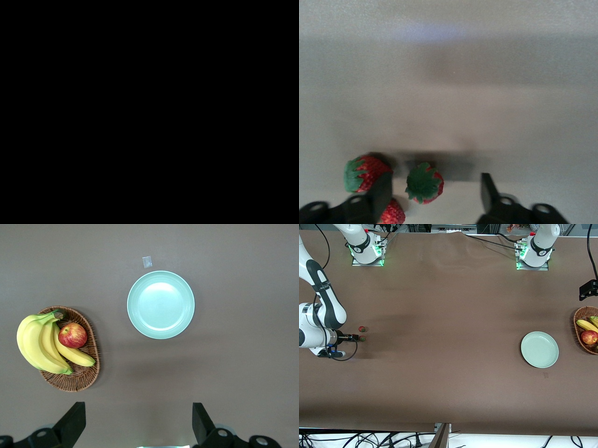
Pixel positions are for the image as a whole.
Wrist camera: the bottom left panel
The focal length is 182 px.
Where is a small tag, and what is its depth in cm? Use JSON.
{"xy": [147, 262], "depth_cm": 52.4}
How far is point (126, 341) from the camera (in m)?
0.577
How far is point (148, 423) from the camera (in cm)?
63.7
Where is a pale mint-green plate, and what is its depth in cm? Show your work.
Location: (161, 304)
Endpoints: (126, 305), (195, 305)
Size in the image = 195 - 126 = 69 px
True size ~ 19.8 cm
Depth = focal length * true size / size in the image = 182 * 19.8 / 69 = 52.2 cm
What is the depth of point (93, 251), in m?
0.523
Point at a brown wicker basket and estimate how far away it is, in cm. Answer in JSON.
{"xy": [70, 380], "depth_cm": 59.9}
